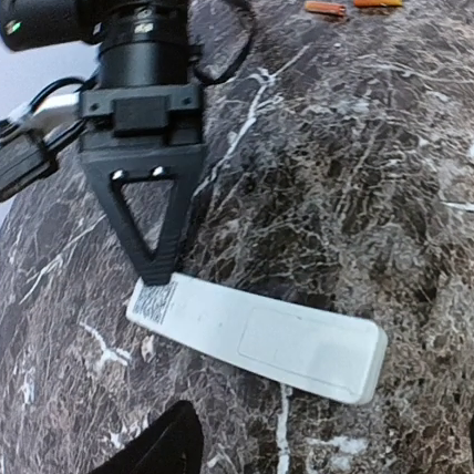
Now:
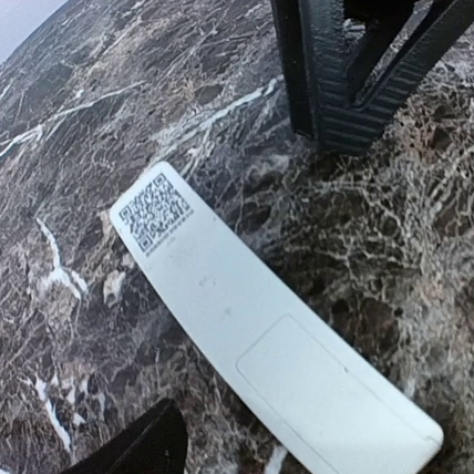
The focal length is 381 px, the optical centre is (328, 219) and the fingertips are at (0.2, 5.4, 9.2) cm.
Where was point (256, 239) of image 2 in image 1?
[231, 282]
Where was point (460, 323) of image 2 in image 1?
[377, 290]
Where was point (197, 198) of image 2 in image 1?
[179, 275]
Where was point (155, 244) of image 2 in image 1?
[163, 313]
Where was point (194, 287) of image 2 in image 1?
[195, 323]
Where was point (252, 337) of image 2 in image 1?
[240, 330]
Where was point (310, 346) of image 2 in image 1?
[274, 316]
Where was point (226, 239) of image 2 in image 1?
[206, 288]
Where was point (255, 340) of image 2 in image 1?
[242, 331]
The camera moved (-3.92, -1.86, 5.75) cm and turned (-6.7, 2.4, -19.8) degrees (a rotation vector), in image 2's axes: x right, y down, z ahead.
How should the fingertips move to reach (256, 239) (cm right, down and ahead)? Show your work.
Same point in image 1: (231, 282)
Lens distortion: too large to triangulate
Depth by eye ~ 15.0 cm
Right of the camera = (x - centre x) * depth / focal length = (256 - 328) * 15.0 / 381 = -2.8 cm
Down from the camera = (y - centre y) * depth / focal length = (239 - 219) * 15.0 / 381 = 0.8 cm
From the fingertips = (right, down, depth) - fingertips = (-2.8, 0.8, 15.0) - (0.2, 5.4, 9.2) = (-3.0, -4.6, 5.8) cm
Between the fingers? no
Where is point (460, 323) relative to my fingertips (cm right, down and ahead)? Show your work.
Same point in image 1: (377, 290)
Lens distortion: large, but it mostly cancels out here
Without the rotation = (377, 290) rotated by (6.7, -2.4, 19.8) degrees = (342, 255)
Disparity in x = 342 - 460 = -118 px
Pixels from centre = 342 - 328 = 14 px
Depth = (focal length * move right - pixels from centre * move ahead) / disparity = (381 * (-3.92) - 14 * 5.75) / (-118) = (-1493.52 - 80.5) / (-118) = -1574.02 / (-118) = 13.3 cm
Right of the camera ~ 4.9 cm
Down from the camera ~ 3.9 cm
From the fingertips = (right, down, depth) - fingertips = (4.9, 3.9, 13.3) - (0.2, 5.4, 9.2) = (4.7, -1.5, 4.1) cm
Between the fingers? no
